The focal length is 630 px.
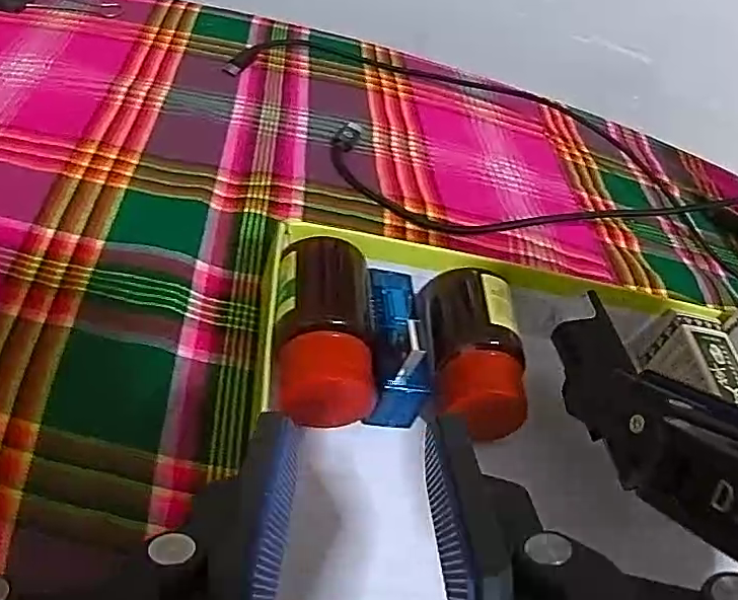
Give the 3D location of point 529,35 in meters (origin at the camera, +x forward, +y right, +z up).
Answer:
(0.581, 0.166, 0.269)

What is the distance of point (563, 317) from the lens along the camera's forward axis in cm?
24.4

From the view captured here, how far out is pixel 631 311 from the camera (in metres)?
0.249

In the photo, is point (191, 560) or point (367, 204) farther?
point (367, 204)

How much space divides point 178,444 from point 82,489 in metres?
0.033

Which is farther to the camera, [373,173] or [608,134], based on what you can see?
[608,134]

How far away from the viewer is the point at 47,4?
1.108 feet

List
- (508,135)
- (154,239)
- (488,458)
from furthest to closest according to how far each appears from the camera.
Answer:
(508,135) > (154,239) > (488,458)

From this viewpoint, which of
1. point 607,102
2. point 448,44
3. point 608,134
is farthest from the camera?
point 607,102

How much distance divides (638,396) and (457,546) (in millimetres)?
96

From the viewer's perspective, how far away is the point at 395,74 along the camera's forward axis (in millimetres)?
387

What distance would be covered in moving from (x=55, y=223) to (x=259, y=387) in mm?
105

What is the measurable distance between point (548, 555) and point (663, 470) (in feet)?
0.157

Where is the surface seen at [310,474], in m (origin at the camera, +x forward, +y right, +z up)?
(0.180, -0.017, -0.052)

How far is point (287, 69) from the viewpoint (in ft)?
1.162

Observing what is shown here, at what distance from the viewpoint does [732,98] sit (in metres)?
0.645

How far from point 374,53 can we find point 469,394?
293 mm

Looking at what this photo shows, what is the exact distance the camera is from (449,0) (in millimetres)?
550

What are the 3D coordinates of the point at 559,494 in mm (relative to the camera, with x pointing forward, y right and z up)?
(201, 66, -68)

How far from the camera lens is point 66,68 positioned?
292 millimetres

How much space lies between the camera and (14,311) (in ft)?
0.608

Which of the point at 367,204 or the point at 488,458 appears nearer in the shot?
the point at 488,458

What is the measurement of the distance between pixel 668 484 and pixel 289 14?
550mm
